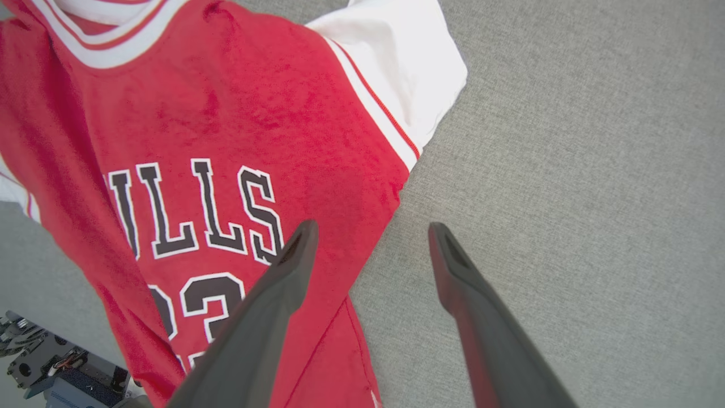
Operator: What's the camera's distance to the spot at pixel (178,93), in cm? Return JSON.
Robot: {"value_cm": 15.9}
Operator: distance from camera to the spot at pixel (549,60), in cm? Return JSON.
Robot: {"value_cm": 18.3}
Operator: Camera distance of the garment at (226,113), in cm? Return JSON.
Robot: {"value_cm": 16.2}
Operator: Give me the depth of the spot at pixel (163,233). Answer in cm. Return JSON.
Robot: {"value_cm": 17.9}
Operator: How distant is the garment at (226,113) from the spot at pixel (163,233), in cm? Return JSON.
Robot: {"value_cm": 9.0}
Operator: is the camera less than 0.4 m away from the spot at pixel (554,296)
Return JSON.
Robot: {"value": true}
